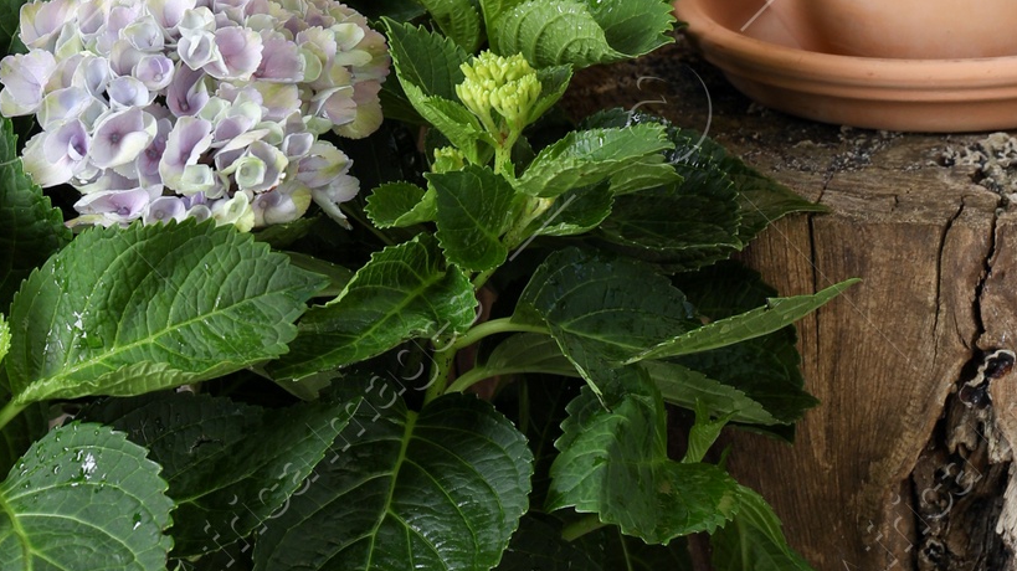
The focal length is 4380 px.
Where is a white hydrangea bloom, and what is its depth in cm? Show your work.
Location: (193, 87)
Edge pixels: (1, 70), (378, 104)
Apparent size = √((378 − 1)² + (104 − 70)²) = 379 px
Actual size ≈ 12.1 cm
Distance from the camera = focal length × actual size ÷ apparent size = 4380 × 12.1 ÷ 379 = 139.8 cm
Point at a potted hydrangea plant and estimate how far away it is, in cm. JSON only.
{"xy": [118, 451], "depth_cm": 134.1}
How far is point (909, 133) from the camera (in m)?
1.59
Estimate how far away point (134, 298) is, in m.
1.36
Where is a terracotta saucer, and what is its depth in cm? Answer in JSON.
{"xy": [958, 78], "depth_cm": 155.9}
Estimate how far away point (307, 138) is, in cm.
141.1
